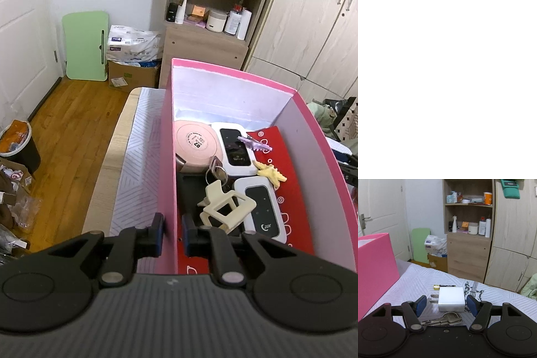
In the depth comparison of the bin at (17, 146) and the yellow clip at (271, 173), the closer one is the yellow clip.
In this image, the depth of the round pink case at (197, 143) is roughly 25 cm.
The range from the camera to the purple clip at (256, 143) is 28 cm.
The depth of the surface at (79, 74) is 137 cm.
The distance from the bin at (17, 146) to the purple clip at (256, 143) is 102 cm.
Taking depth into account, the round pink case at (197, 143) and the surface at (116, 255) are 20 cm apart.
The surface at (102, 38) lies at roughly 114 cm from the camera.
